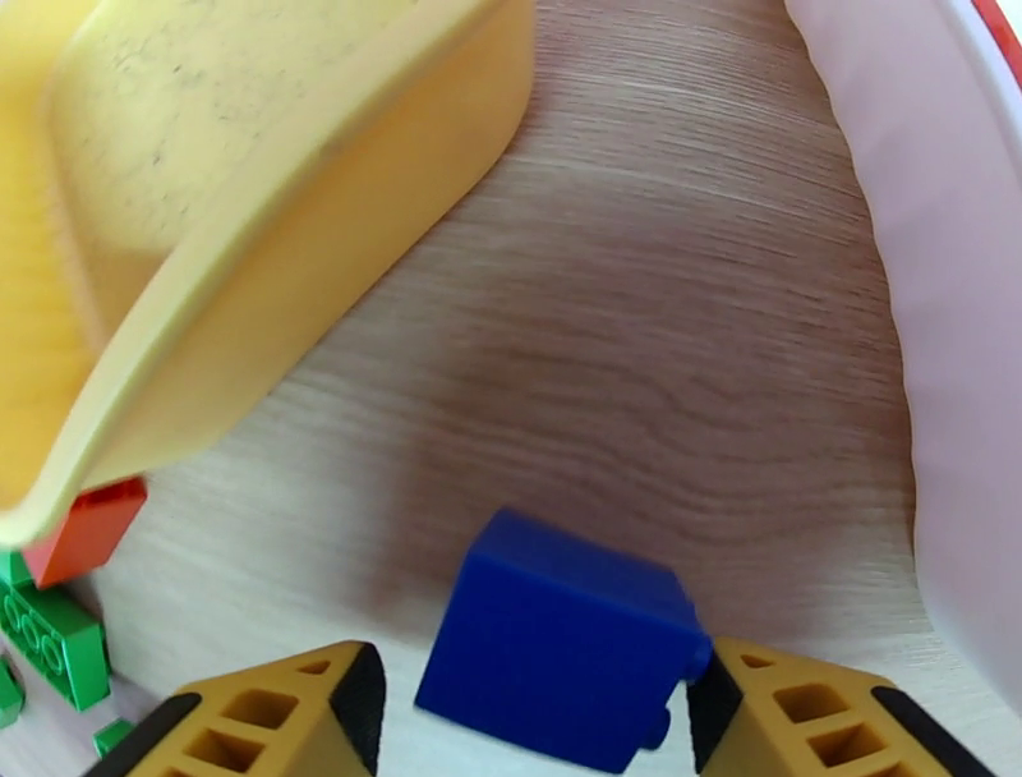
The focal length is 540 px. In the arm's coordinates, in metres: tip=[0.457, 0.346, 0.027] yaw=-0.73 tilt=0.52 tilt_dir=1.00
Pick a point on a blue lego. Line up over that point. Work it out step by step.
Blue lego: pixel (564, 638)
Going straight down, the gripper lands at: (539, 670)
Offset right in the image ≈ 0.004 m
Offset up in the image ≈ 0.013 m
Image right, in the arm's axes = (cos(yaw), sin(yaw)) = (cos(-0.73), sin(-0.73)) = (0.745, -0.667)
Image up, in the arm's axes = (-sin(yaw), cos(yaw)) = (0.667, 0.745)
Move = offset right × image right + offset up × image up = 0.004 × (0.745, -0.667) + 0.013 × (0.667, 0.745) = (0.012, 0.007) m
New position = tip + move = (0.457, 0.346) + (0.012, 0.007) = (0.469, 0.353) m
Length of the move = √(0.012² + 0.007²) = 0.014 m
Lined up already (within 0.02 m)? 0.014 < 0.02, so yes
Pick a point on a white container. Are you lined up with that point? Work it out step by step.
White container: pixel (945, 320)
Going straight down, the gripper lands at: (539, 670)
Offset right in the image ≈ 0.071 m
Offset up in the image ≈ 0.061 m
Image right, in the arm's axes = (cos(yaw), sin(yaw)) = (cos(-0.73), sin(-0.73)) = (0.745, -0.667)
Image up, in the arm's axes = (-sin(yaw), cos(yaw)) = (0.667, 0.745)
Move = offset right × image right + offset up × image up = 0.071 × (0.745, -0.667) + 0.061 × (0.667, 0.745) = (0.094, -0.002) m
New position = tip + move = (0.457, 0.346) + (0.094, -0.002) = (0.551, 0.344) m
Length of the move = √(0.094² + (-0.002)²) = 0.094 m
Lined up (within 0.02 m)? 0.094 ≥ 0.02, so no
